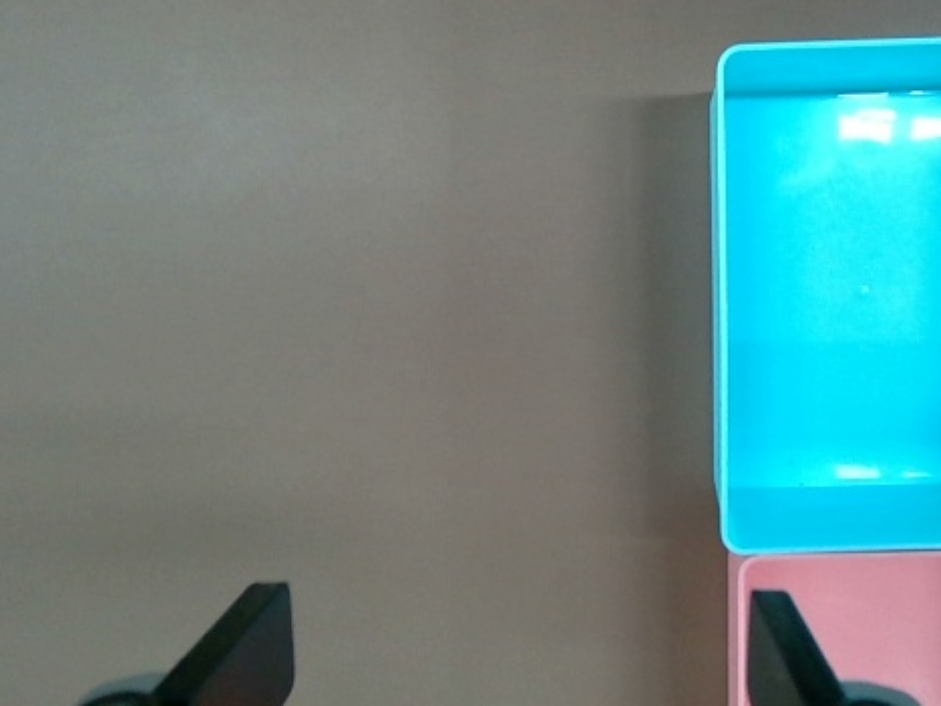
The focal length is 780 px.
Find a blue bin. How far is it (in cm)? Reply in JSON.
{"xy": [915, 188], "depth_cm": 56.5}
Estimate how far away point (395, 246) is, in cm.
58.4
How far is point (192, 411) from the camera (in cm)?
60.4
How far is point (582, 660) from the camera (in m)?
0.614
